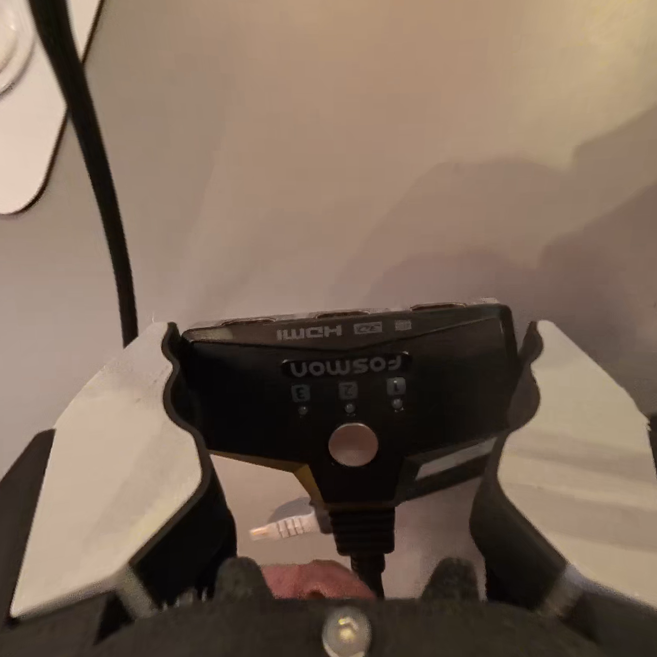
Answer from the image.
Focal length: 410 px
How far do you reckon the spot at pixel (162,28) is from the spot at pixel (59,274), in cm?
~16.9 centimetres.
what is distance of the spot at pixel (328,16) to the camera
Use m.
~0.241 metres.
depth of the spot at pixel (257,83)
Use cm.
~25.0 centimetres.
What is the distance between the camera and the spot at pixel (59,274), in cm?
~27.4 centimetres.
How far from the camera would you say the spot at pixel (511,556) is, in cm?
~6.3 centimetres.
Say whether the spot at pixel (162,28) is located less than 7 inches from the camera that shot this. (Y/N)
N.
